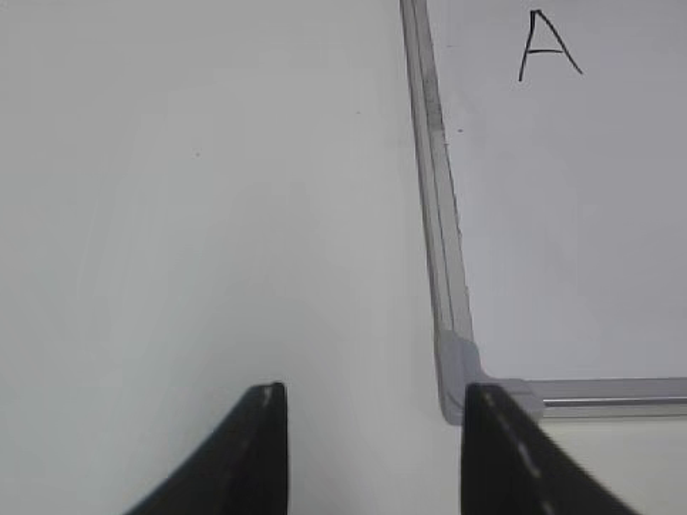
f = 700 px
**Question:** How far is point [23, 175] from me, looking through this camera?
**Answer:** 47 centimeters

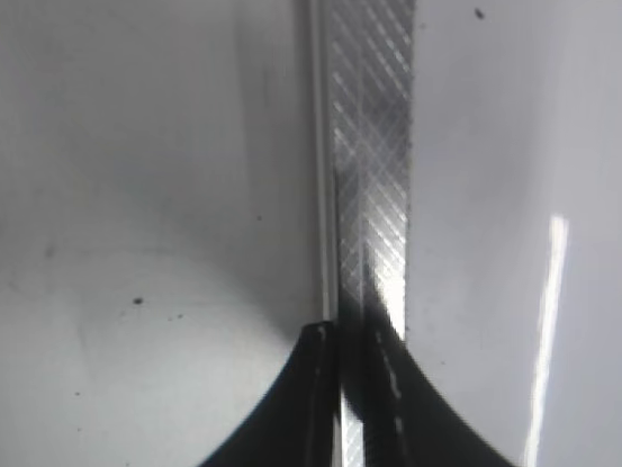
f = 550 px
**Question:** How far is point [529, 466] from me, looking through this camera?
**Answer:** 15 centimeters

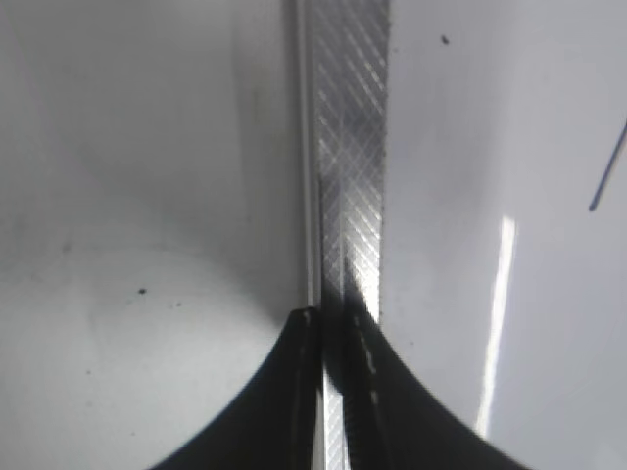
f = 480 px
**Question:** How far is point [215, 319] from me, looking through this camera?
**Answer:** 12 centimeters

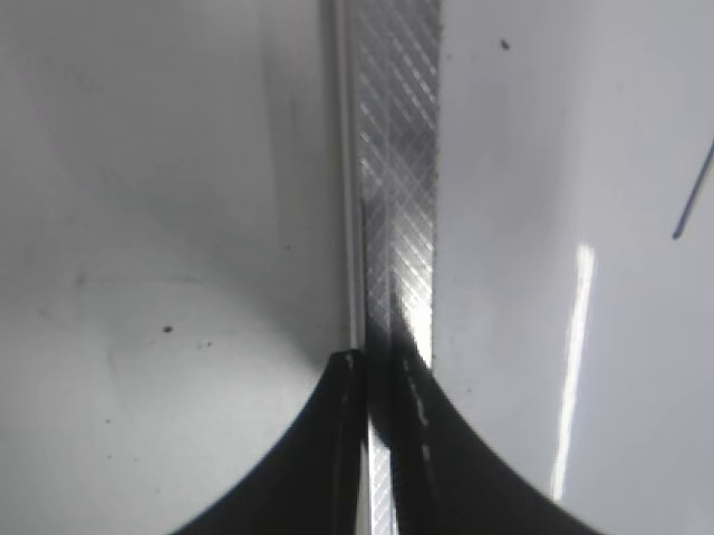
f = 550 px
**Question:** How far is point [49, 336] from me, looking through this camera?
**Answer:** 11 centimeters

